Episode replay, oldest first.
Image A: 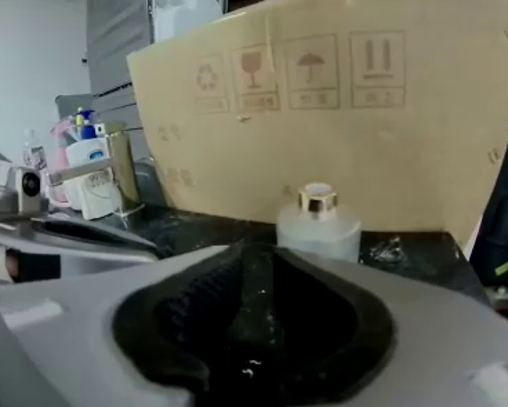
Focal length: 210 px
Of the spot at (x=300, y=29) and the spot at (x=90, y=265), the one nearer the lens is the spot at (x=90, y=265).
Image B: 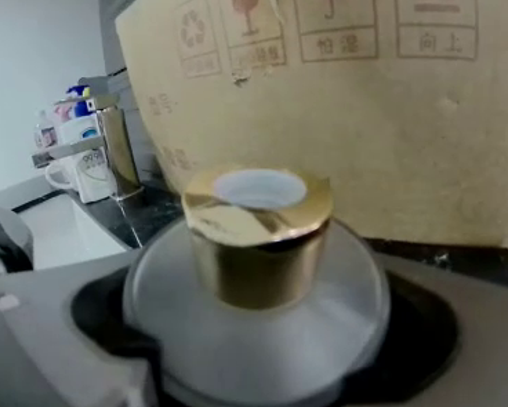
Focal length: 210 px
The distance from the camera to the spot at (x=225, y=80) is 6.1 in.
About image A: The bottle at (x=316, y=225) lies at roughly 6.0 in from the camera.
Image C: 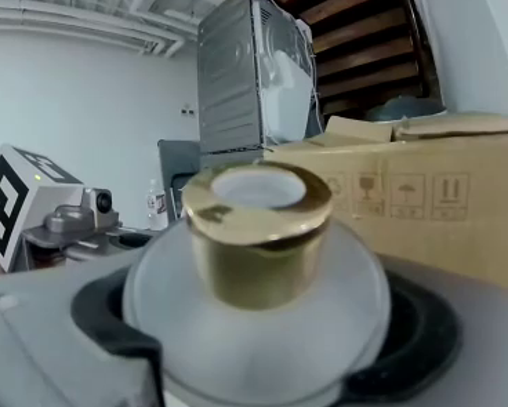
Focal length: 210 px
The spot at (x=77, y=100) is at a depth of 63.4 in.
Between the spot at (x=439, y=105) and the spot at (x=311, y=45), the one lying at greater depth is the spot at (x=311, y=45).
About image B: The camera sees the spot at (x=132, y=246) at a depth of 9.1 in.
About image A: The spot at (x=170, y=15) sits 19.9 in from the camera.
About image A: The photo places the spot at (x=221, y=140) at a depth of 9.9 in.
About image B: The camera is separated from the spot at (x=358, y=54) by 3.7 in.
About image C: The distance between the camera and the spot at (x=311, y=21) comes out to 49.8 in.
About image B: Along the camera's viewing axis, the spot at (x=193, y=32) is 5.4 in out.
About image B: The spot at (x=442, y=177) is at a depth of 4.7 in.
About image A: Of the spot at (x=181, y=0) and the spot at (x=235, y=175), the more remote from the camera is the spot at (x=181, y=0).
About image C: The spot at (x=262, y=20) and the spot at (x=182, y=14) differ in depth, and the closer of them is the spot at (x=262, y=20).
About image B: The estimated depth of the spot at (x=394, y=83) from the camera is 3.8 in.
